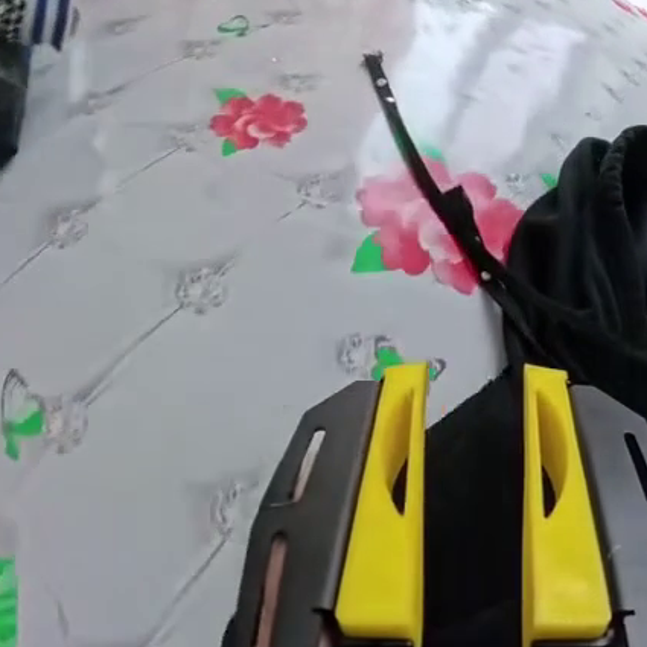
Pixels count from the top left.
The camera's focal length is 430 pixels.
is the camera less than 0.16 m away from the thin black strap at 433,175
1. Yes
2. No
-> 2
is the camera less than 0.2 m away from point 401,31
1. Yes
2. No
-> 2
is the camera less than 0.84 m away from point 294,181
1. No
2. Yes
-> 2
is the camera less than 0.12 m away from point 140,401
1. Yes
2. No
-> 2
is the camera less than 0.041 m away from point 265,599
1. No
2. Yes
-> 1
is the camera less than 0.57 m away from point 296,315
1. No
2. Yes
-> 2
